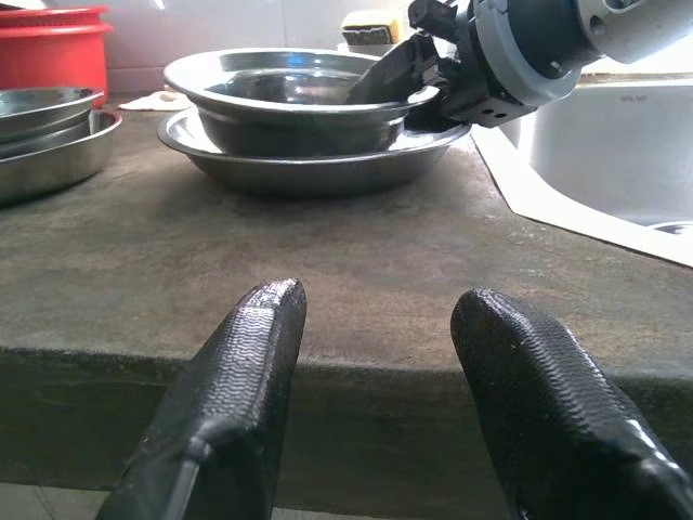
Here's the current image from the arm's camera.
[request] quick check: the spot at pixel (390, 209) or the spot at pixel (149, 296) closer to cam?
(a) the spot at pixel (390, 209)
(b) the spot at pixel (149, 296)
[reply] (b) the spot at pixel (149, 296)
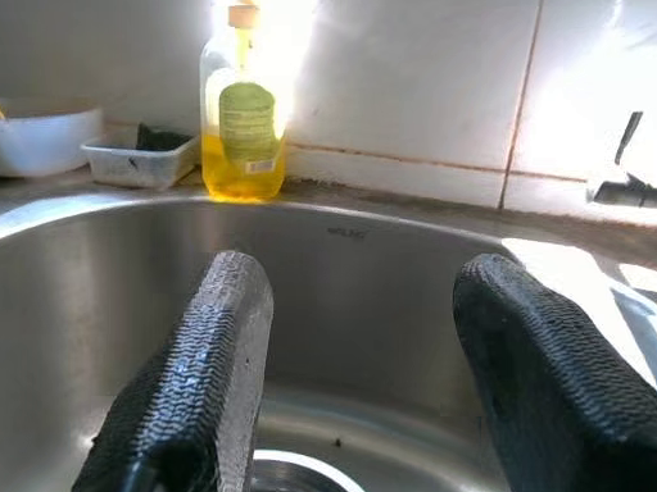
[request] quick check: the spot at pixel (454, 74) or the spot at pixel (566, 400) closer to cam?
(a) the spot at pixel (454, 74)
(b) the spot at pixel (566, 400)
[reply] (b) the spot at pixel (566, 400)
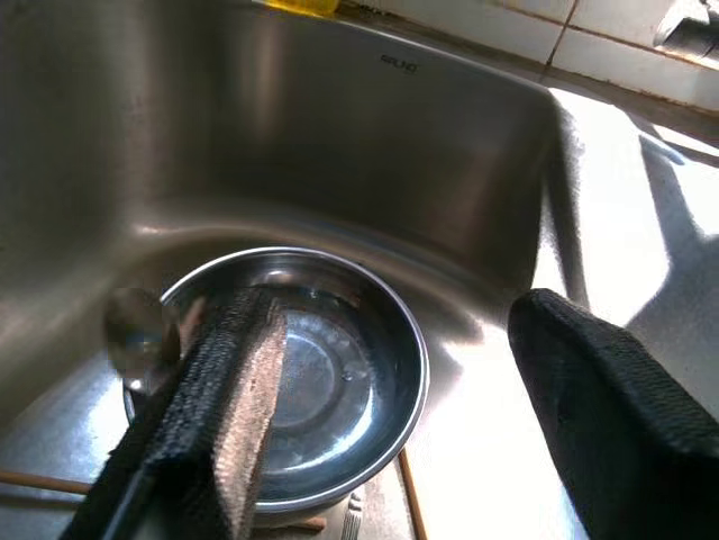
[request] quick check: the spot at pixel (29, 420) or the spot at pixel (109, 176) closer to cam?
(a) the spot at pixel (29, 420)
(b) the spot at pixel (109, 176)
[reply] (a) the spot at pixel (29, 420)
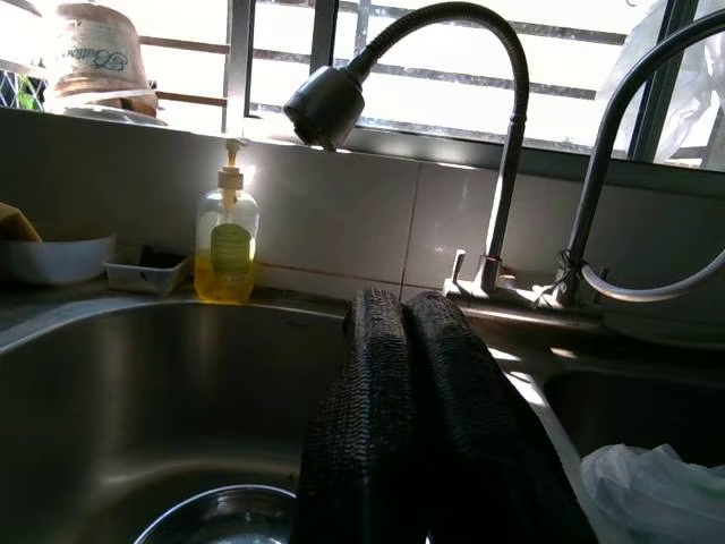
[request] quick check: the spot at pixel (104, 60) or the spot at pixel (502, 314) closer to cam?
(a) the spot at pixel (502, 314)
(b) the spot at pixel (104, 60)
[reply] (a) the spot at pixel (502, 314)
